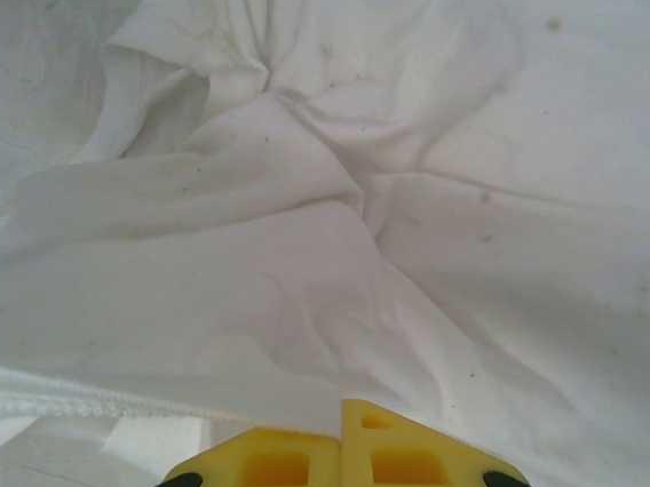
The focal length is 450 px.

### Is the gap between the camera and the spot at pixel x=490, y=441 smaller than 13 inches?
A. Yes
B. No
A. Yes

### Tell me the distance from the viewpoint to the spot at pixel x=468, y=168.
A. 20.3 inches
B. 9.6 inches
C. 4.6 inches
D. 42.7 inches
B. 9.6 inches

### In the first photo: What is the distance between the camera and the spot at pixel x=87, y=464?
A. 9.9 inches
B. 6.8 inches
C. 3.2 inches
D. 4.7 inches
A. 9.9 inches

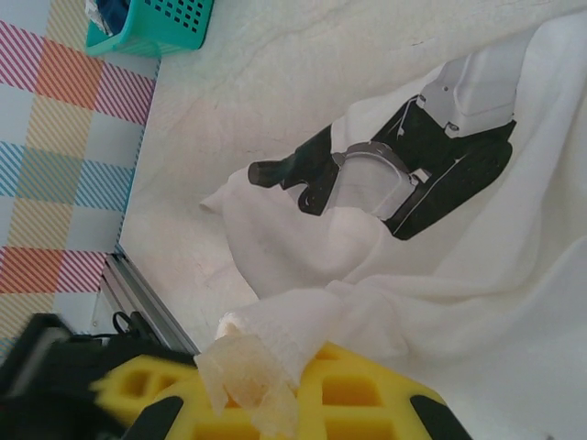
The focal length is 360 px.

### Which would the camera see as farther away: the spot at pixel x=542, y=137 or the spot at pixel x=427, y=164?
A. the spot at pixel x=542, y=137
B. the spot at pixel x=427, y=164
B. the spot at pixel x=427, y=164

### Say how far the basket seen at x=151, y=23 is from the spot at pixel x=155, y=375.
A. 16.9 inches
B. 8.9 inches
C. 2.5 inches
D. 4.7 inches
A. 16.9 inches

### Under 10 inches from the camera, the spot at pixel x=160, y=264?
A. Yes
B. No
B. No

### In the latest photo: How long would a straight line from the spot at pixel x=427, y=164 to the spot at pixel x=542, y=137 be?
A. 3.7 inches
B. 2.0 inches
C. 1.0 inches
B. 2.0 inches

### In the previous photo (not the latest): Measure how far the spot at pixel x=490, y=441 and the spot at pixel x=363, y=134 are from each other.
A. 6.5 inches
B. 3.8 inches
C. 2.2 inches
A. 6.5 inches

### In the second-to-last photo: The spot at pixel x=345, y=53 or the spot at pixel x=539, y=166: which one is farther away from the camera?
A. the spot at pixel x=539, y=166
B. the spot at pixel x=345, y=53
B. the spot at pixel x=345, y=53

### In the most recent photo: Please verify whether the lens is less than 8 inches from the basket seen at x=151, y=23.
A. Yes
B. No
B. No

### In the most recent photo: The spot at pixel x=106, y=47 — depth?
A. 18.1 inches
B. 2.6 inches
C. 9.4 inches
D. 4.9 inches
A. 18.1 inches

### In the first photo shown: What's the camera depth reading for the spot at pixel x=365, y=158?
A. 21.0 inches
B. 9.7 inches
B. 9.7 inches

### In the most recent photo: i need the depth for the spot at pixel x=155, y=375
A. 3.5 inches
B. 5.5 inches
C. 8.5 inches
B. 5.5 inches

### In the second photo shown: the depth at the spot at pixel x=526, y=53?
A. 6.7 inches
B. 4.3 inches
A. 6.7 inches

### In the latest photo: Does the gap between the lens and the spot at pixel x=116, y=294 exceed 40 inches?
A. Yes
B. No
B. No

